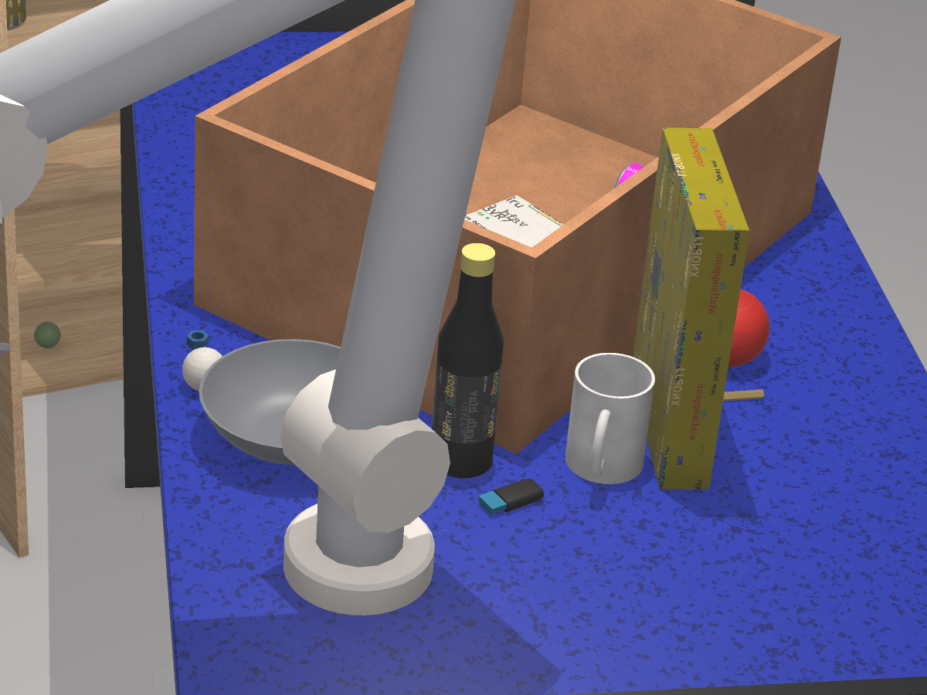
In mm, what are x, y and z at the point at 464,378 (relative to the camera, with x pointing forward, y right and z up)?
(2196, 1, -29)

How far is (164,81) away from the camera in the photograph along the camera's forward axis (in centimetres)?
181.6

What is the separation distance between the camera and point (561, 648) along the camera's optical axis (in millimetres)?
2066

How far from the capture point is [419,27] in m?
1.863

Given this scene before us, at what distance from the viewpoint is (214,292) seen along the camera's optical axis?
8.028 feet

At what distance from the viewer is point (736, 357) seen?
240.9cm

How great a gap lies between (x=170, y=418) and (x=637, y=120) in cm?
75.8

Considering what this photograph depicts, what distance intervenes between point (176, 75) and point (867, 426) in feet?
2.879

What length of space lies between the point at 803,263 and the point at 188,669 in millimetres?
930

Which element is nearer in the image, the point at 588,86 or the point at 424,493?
the point at 424,493

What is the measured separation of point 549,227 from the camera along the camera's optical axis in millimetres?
2645

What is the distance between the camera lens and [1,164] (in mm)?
1800

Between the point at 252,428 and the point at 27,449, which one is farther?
the point at 27,449

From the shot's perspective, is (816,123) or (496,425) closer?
(496,425)

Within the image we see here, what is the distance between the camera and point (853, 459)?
7.630ft

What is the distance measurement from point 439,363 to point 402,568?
218 mm

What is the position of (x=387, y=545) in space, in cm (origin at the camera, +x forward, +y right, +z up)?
(208.2, -6.6, -17.1)
